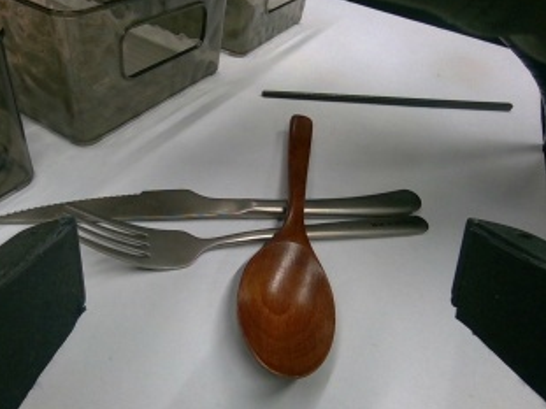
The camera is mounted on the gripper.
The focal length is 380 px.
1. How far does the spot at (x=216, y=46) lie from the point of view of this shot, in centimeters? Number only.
29.9
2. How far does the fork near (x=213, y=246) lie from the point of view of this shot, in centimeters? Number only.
18.6
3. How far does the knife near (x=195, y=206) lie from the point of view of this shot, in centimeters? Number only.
20.0
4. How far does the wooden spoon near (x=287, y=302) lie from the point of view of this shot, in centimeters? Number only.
15.1
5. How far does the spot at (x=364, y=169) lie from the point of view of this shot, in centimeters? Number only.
26.2
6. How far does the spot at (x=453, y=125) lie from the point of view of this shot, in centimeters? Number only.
33.3
